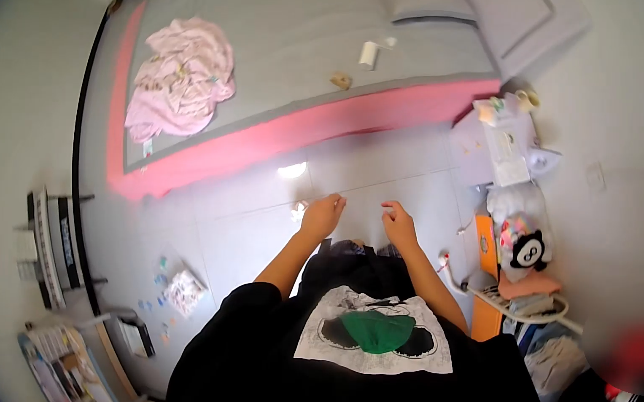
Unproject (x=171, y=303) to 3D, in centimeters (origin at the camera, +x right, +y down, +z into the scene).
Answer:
(-103.6, 70.0, 145.2)

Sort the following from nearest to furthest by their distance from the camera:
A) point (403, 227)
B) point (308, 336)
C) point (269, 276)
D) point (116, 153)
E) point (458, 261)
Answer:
point (308, 336), point (269, 276), point (403, 227), point (458, 261), point (116, 153)

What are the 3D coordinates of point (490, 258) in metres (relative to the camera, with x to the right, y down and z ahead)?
(0.903, 0.319, 1.156)

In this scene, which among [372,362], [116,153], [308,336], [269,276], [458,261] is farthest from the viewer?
[116,153]

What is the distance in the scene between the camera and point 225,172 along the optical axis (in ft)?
4.818

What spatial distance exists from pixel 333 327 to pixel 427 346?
0.107 meters

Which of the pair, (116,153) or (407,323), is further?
(116,153)

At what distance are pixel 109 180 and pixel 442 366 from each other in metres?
2.403

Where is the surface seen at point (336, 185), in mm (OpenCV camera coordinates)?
(82, -87, 1444)

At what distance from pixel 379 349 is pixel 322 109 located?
1038 mm

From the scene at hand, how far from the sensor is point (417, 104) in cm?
112.8

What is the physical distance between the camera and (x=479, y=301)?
3.584ft

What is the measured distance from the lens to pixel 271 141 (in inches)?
51.02

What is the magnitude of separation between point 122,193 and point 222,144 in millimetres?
1139

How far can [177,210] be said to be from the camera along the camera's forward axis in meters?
1.482

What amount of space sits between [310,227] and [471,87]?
3.455ft

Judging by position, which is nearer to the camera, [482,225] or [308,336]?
[308,336]

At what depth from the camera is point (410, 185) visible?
4.643ft

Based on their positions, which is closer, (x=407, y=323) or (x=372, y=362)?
(x=372, y=362)

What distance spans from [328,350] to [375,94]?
1049 millimetres

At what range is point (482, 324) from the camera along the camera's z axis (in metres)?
1.024

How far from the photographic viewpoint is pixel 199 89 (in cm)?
100.7

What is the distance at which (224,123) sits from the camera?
103.3 cm
